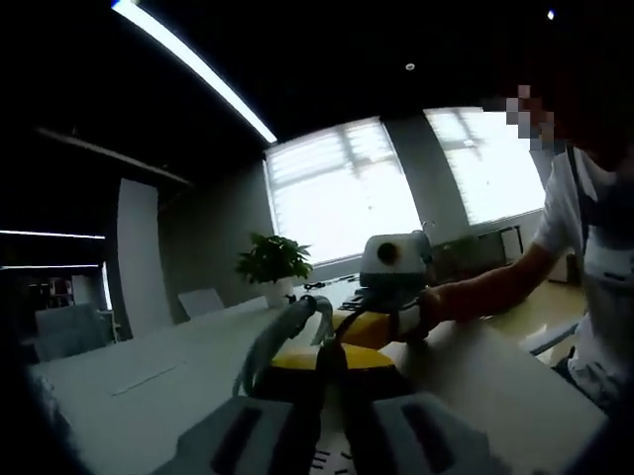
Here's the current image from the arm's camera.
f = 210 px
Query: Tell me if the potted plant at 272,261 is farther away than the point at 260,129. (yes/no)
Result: no
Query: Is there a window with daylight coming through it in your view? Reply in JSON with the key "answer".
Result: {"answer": "yes"}
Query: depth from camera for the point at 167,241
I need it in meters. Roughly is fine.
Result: That's 3.3 m.
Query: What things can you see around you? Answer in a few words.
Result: Table, plant, windows, person, chair, ceiling lights
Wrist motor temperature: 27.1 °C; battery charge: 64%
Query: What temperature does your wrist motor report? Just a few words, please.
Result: 27.1 °C
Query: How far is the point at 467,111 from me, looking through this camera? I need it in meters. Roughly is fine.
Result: Looks like 2.2 m.
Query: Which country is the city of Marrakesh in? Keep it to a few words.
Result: Morocco
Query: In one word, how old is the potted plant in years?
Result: Unknown
